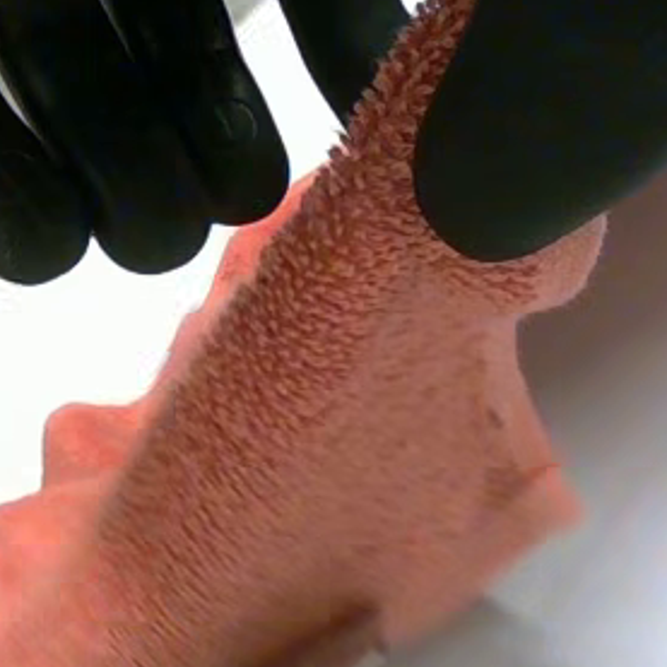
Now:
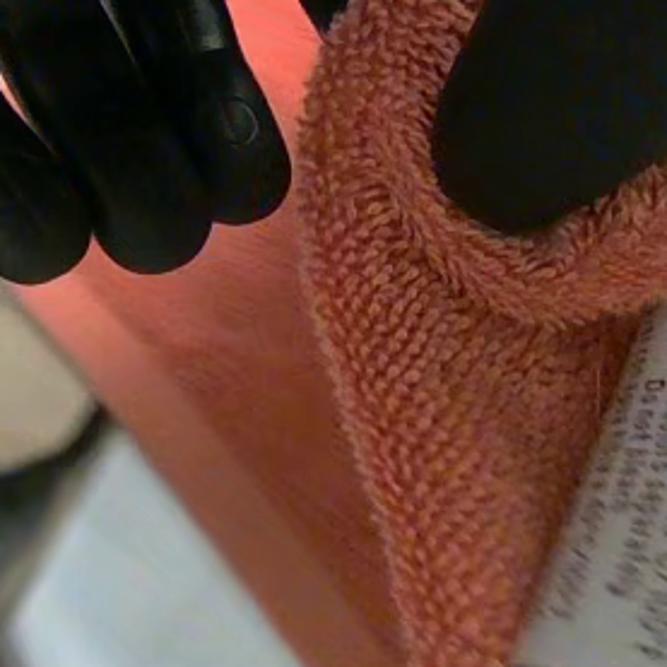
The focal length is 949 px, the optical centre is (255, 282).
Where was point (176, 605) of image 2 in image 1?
out of view
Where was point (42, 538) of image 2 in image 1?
out of view
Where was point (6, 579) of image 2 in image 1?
out of view
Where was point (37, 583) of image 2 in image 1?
out of view
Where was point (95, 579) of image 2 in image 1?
out of view
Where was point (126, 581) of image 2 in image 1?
out of view
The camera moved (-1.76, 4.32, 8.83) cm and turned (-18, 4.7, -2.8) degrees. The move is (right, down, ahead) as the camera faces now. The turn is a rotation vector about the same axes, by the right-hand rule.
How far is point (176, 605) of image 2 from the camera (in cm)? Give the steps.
In image 1: out of view, so can't triangulate
Estimated depth ≈ 20.8 cm
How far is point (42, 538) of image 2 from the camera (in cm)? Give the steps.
In image 1: out of view, so can't triangulate
Estimated depth ≈ 22.0 cm
